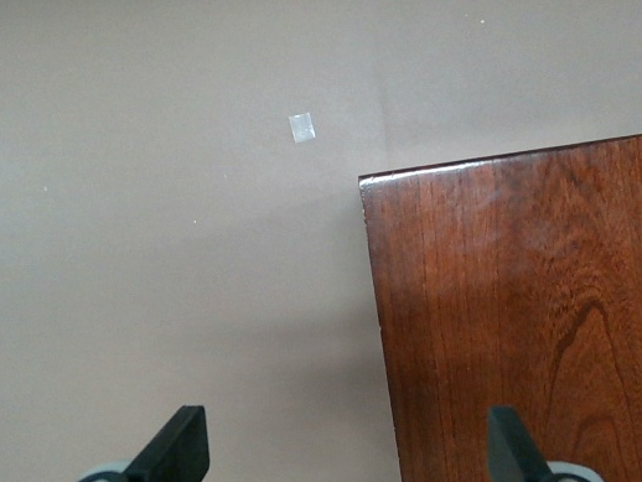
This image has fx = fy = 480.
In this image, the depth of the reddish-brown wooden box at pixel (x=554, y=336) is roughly 33.9 centimetres.
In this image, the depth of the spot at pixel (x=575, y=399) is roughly 34.1 centimetres.
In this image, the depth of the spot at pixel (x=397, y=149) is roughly 54.5 centimetres.
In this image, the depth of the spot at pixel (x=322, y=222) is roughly 55.7 centimetres.
